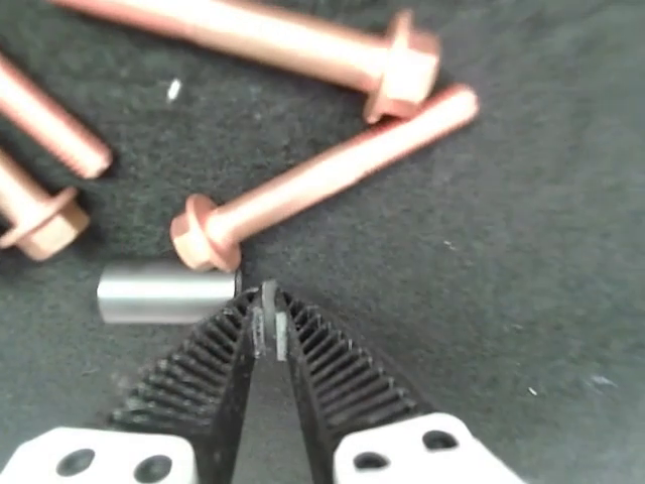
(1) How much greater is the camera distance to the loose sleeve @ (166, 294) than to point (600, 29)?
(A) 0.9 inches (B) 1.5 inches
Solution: A
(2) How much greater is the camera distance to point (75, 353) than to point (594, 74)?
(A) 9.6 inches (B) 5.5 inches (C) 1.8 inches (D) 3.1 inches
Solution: C
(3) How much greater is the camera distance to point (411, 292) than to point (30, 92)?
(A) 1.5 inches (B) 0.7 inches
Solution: A
